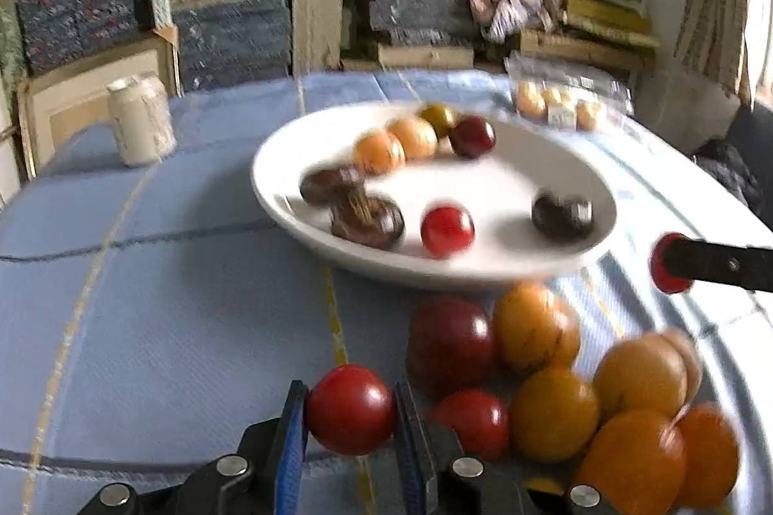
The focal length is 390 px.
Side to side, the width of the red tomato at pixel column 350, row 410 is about 25 millimetres.
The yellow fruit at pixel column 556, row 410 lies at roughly 122 millimetres from the camera.
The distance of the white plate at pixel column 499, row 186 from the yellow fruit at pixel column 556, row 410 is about 207 millimetres.
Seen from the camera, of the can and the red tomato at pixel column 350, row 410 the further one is the can.
